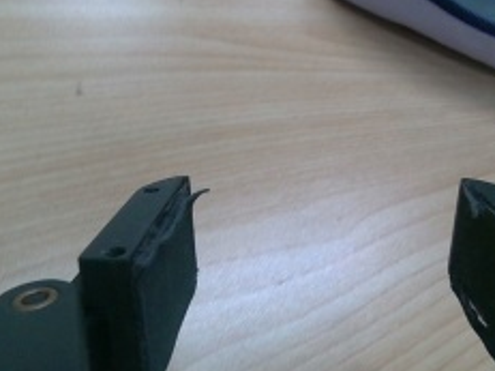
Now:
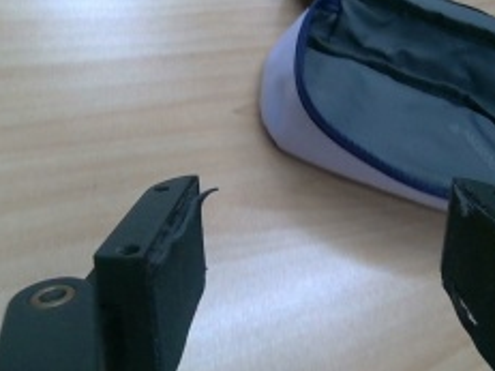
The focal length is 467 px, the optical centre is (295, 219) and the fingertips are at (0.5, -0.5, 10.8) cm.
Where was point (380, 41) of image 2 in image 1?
out of view
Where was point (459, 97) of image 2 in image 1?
out of view
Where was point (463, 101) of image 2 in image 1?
out of view
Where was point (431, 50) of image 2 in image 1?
out of view
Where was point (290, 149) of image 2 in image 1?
out of view
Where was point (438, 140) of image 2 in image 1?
[476, 15]
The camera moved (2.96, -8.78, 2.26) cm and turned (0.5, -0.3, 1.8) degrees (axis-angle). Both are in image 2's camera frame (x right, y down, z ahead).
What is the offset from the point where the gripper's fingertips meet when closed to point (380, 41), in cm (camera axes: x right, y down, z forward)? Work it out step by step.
Match in image 1: out of view, so can't triangulate
Estimated depth: about 30.0 cm
Right of the camera = (x - centre x) * depth / focal length = (380 - 295) * 30.0 / 467 = 5.5 cm
Down from the camera = (y - centre y) * depth / focal length = (41 - 219) * 30.0 / 467 = -11.4 cm
Offset = (right, down, depth) - fingertips = (5.5, -11.4, 30.0) - (0.5, -0.5, 10.8) = (5.0, -10.9, 19.2) cm
Would the fingertips close on that exact spot? no
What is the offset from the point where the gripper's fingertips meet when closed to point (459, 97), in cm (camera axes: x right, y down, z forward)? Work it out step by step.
Match in image 1: out of view, so can't triangulate
Estimated depth: about 31.0 cm
Right of the camera = (x - centre x) * depth / focal length = (459 - 295) * 31.0 / 467 = 10.9 cm
Down from the camera = (y - centre y) * depth / focal length = (97 - 219) * 31.0 / 467 = -8.1 cm
Offset = (right, down, depth) - fingertips = (10.9, -8.1, 31.0) - (0.5, -0.5, 10.8) = (10.4, -7.6, 20.2) cm
Would the fingertips close on that exact spot? no
